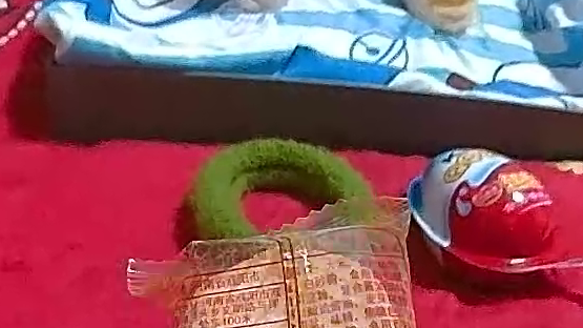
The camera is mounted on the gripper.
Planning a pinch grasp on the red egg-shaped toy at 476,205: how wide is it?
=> Around 4.6 cm
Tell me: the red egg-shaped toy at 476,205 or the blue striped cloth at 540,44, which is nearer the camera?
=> The red egg-shaped toy
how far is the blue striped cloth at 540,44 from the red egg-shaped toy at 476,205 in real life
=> Around 21.3 cm
